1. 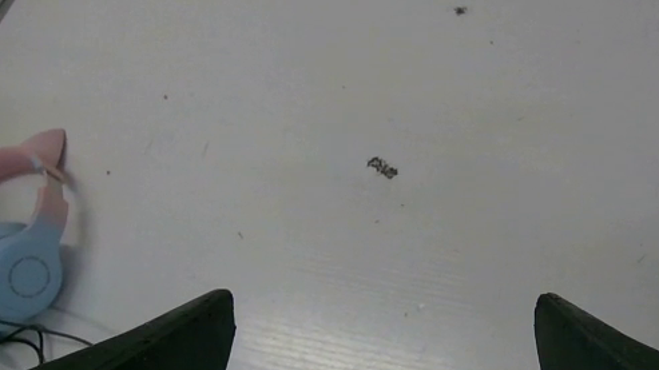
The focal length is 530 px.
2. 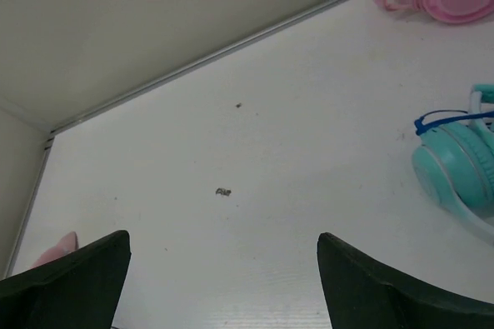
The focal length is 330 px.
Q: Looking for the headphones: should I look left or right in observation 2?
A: Right.
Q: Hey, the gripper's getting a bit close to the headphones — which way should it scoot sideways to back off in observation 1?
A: Right.
